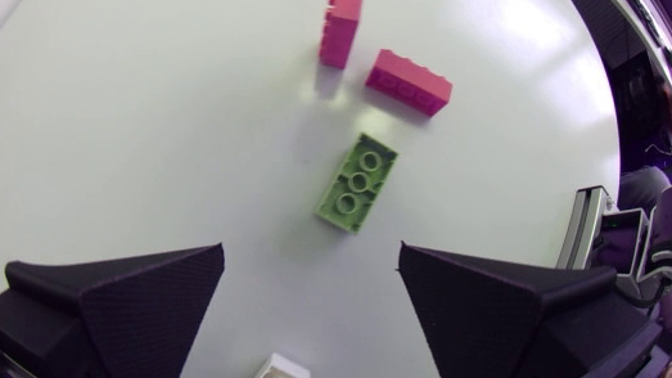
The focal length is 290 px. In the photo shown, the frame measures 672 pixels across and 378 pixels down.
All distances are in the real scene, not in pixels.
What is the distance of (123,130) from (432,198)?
0.857 ft

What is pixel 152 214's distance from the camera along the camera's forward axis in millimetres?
191

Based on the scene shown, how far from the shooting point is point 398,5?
24.7 centimetres

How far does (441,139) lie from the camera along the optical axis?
0.755 feet

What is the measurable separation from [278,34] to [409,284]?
222 mm

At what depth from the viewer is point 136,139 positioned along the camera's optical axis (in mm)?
196

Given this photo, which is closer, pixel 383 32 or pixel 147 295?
pixel 147 295

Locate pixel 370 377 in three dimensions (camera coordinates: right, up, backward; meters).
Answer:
(0.031, -0.149, -0.196)

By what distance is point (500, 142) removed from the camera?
0.239 meters

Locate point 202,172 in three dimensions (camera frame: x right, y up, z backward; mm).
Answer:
(-99, 11, -201)

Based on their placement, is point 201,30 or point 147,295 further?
point 201,30

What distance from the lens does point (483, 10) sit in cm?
26.5

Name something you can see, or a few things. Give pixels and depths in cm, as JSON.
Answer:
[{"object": "red brick", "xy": [407, 81], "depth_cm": 20.0}, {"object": "light green brick", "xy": [356, 181], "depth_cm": 19.7}, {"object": "table", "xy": [104, 120], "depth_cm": 19.4}]

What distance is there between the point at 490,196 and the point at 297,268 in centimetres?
17.1

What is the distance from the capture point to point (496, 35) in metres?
0.261

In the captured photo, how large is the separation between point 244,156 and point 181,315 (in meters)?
0.147

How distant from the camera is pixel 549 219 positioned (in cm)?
23.8

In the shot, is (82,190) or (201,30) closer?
(82,190)
